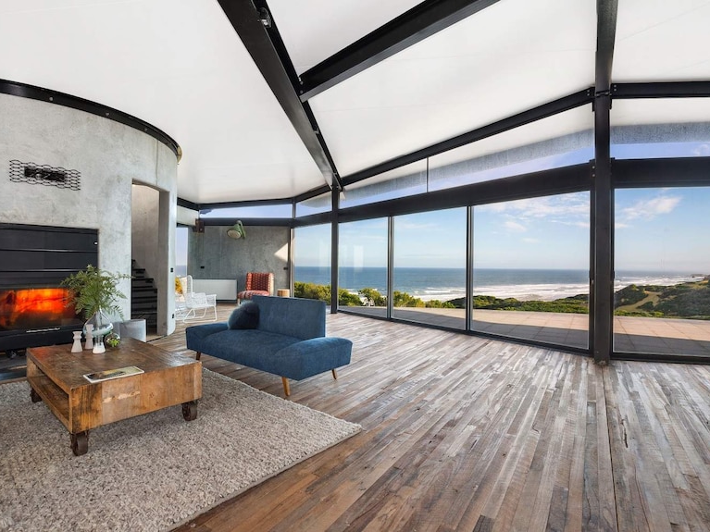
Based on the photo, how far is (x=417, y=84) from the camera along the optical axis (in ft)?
13.1

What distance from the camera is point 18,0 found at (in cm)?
271

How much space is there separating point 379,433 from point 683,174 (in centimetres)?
467

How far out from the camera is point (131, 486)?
184 centimetres

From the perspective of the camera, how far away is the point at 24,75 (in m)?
3.82

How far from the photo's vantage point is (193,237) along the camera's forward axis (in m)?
10.7

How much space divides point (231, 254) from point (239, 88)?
7.41 metres

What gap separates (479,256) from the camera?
5.63 meters

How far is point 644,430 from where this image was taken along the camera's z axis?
2.46 metres

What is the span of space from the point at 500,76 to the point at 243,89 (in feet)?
9.26

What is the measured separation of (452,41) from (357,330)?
449 cm

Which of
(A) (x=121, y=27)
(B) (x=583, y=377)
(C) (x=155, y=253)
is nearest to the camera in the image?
(A) (x=121, y=27)

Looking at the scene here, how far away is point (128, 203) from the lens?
4953mm

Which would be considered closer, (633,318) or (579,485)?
(579,485)

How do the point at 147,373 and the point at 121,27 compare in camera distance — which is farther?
the point at 121,27

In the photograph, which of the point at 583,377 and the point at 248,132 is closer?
the point at 583,377

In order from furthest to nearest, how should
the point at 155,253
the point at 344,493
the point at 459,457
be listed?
the point at 155,253, the point at 459,457, the point at 344,493

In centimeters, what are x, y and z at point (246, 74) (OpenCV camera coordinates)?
(-109, -194, 364)

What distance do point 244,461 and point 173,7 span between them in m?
3.18

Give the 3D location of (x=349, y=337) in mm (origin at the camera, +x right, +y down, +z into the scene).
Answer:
(-81, 1158, 5759)

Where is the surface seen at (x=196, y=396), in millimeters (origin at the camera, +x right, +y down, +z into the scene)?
(-1132, 939, 2589)

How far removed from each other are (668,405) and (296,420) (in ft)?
10.1

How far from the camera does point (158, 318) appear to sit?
574 cm
